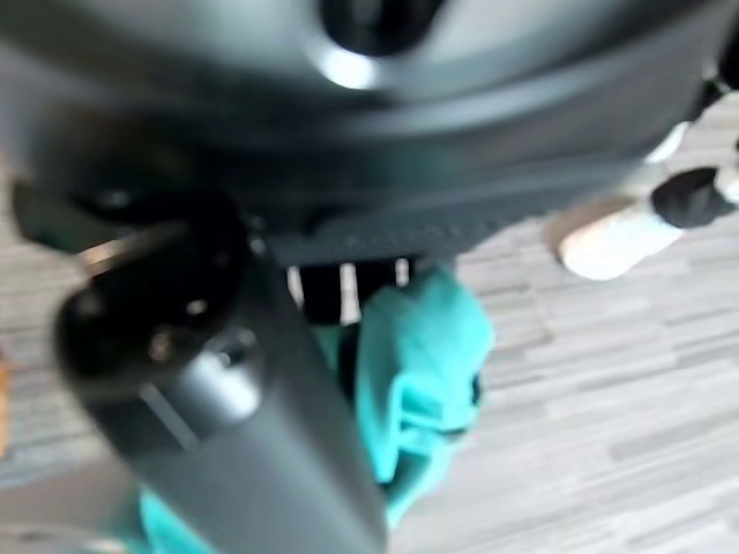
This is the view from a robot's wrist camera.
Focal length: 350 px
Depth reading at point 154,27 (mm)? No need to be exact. 40 mm
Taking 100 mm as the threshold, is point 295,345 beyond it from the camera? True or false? False
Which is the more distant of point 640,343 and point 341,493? Point 640,343
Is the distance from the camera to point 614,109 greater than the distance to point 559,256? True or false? False
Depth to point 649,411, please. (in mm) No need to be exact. 715 mm
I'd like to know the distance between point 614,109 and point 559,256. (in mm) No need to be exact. 783 mm
